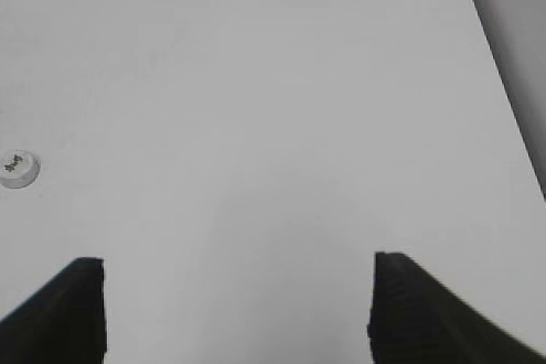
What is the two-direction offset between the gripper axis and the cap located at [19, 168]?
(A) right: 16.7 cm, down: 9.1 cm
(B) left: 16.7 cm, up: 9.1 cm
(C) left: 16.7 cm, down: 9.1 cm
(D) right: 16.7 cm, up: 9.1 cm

(C)

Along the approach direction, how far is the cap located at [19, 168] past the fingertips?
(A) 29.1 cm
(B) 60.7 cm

(A)

